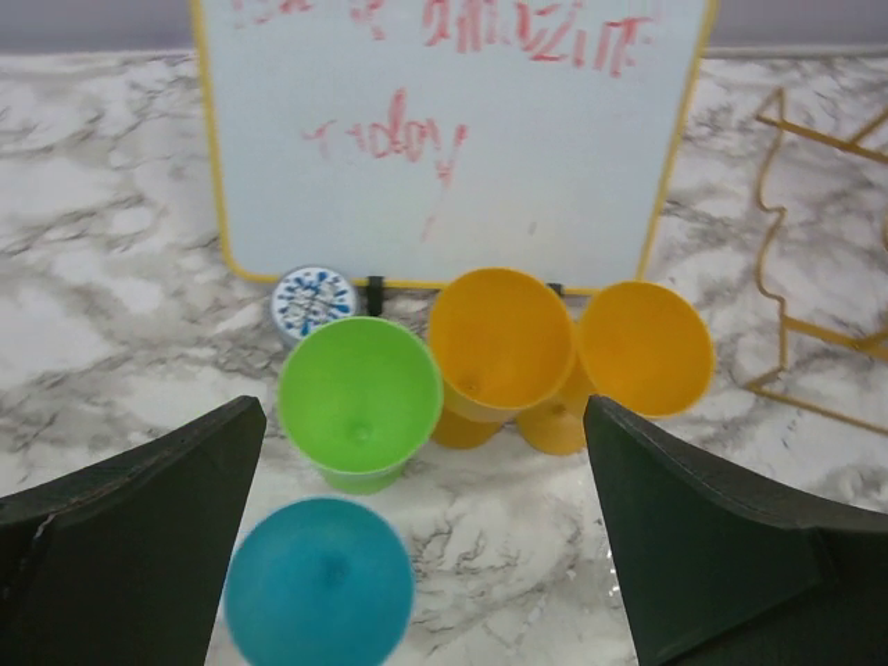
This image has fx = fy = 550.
Which way, right or left, should a helper shove the green cup @ (358, 389), as seen by the camera, so the gap between it and the gripper shrinks?
=> Right
After a left-right flip of the image, is the yellow cup @ (501, 329) to the left or right of the green cup @ (358, 389)?
=> Left
